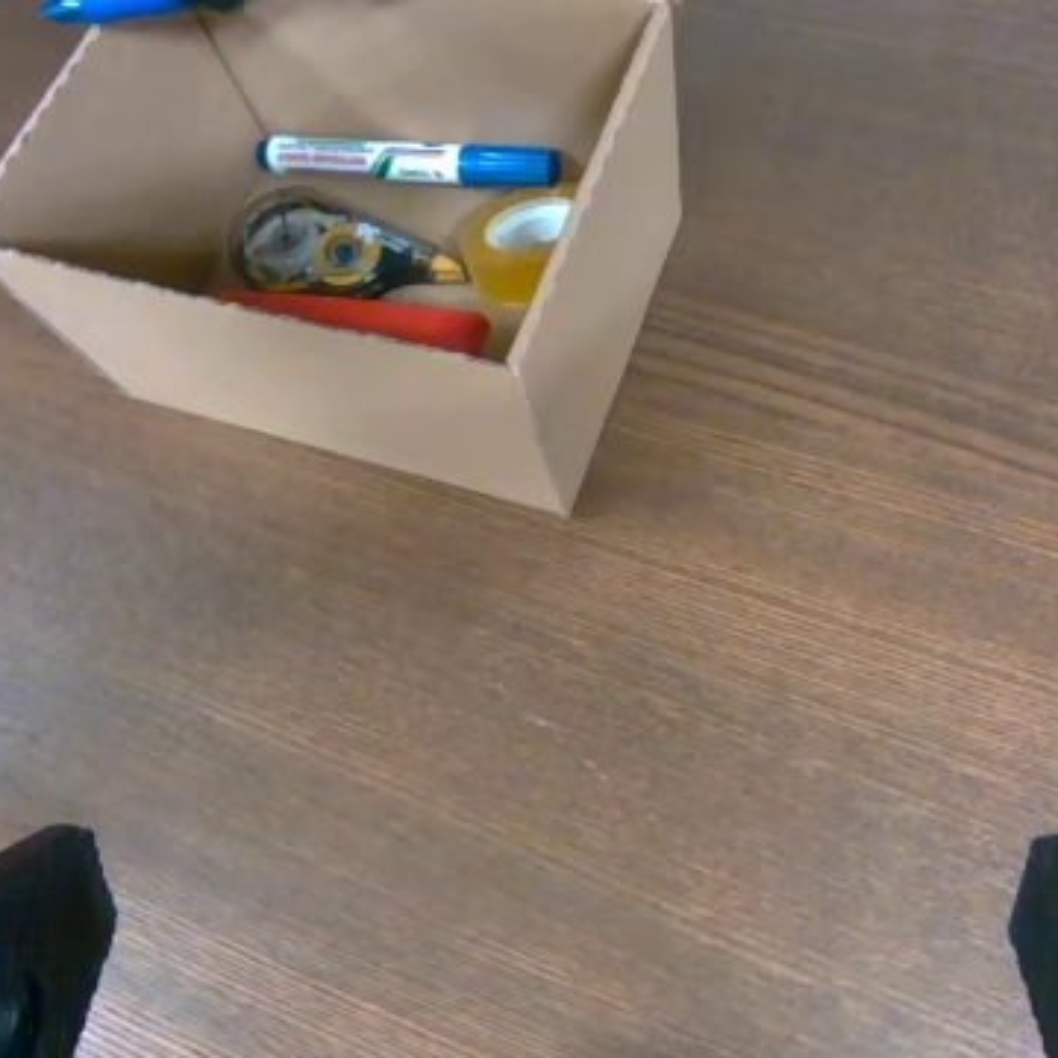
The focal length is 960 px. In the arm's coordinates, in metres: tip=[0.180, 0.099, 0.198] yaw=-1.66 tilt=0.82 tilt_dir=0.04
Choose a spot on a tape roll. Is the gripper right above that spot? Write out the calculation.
Tape roll: at (509, 233)
Where the gripper would land: (661, 898)
Gap right in the image ~ -0.049 m
Gap up in the image ~ 0.235 m
Image right, in the arm's axes = (cos(yaw), sin(yaw)) = (cos(-1.66), sin(-1.66)) = (-0.089, -0.996)
Image up, in the arm's axes = (-sin(yaw), cos(yaw)) = (0.996, -0.089)
Move = gap right * image right + gap up * image up = -0.049 * (-0.089, -0.996) + 0.235 * (0.996, -0.089) = (0.238, 0.028) m
Target = tip + move = (0.180, 0.099) + (0.238, 0.028) = (0.418, 0.127) m
Distance to move = sqrt(0.238**2 + 0.028**2) = 0.240 m
Lined up (within 0.02 m)? 0.240 >= 0.02, so no
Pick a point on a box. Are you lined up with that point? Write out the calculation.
Box: at (92, 230)
Where the gripper would land: (661, 898)
Gap right in the image ~ -0.191 m
Gap up in the image ~ 0.219 m
Image right, in the arm's axes = (cos(yaw), sin(yaw)) = (cos(-1.66), sin(-1.66)) = (-0.089, -0.996)
Image up, in the arm's axes = (-sin(yaw), cos(yaw)) = (0.996, -0.089)
Move = gap right * image right + gap up * image up = -0.191 * (-0.089, -0.996) + 0.219 * (0.996, -0.089) = (0.235, 0.171) m
Target = tip + move = (0.180, 0.099) + (0.235, 0.171) = (0.415, 0.270) m
Distance to move = sqrt(0.235**2 + 0.171**2) = 0.291 m
Lined up (within 0.02 m)? 0.291 >= 0.02, so no
